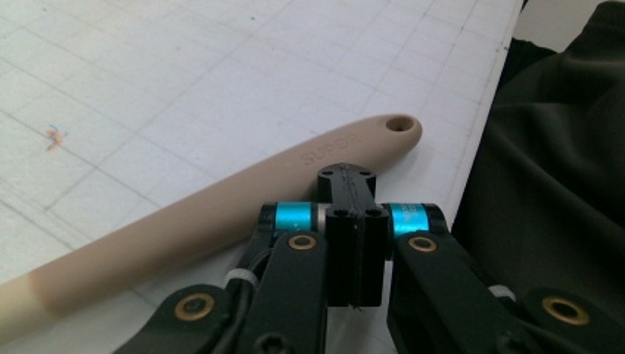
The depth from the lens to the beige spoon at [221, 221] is 3.4 inches.
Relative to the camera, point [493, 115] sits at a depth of 9.3 inches.
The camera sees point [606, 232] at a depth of 6.5 inches.
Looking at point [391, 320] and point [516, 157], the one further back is point [516, 157].
